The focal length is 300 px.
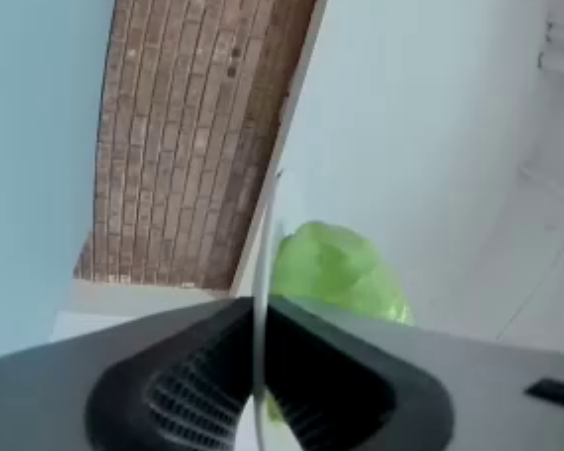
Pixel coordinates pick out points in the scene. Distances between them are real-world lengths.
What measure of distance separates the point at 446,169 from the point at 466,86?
1.320 ft

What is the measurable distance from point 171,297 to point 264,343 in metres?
1.381

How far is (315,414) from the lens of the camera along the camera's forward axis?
3.68 inches

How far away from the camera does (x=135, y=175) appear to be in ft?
3.354

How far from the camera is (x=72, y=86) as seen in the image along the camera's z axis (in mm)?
547

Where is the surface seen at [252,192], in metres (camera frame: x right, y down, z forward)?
(-0.123, -0.133, 1.227)

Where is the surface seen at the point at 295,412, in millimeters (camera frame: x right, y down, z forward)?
(6, 67, 103)

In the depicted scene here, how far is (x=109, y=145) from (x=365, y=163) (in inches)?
38.34

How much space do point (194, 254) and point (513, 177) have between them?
186.4 centimetres

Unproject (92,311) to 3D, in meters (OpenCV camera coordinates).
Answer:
(-0.790, 0.399, 1.145)

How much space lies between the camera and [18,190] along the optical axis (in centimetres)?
40.8

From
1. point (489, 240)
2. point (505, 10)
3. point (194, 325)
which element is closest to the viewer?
point (194, 325)

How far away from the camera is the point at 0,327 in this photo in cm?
38.6

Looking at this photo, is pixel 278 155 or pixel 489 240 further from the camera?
pixel 489 240

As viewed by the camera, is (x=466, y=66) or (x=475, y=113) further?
(x=475, y=113)

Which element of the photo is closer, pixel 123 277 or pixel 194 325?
pixel 194 325

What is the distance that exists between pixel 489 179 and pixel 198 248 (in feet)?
5.199

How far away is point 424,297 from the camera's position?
1.980m

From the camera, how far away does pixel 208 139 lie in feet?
3.388

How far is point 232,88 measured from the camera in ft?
3.102

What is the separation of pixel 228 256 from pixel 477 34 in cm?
147.4

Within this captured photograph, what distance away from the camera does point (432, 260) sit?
5.714 ft

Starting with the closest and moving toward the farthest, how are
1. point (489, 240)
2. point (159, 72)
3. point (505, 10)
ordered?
1. point (159, 72)
2. point (505, 10)
3. point (489, 240)
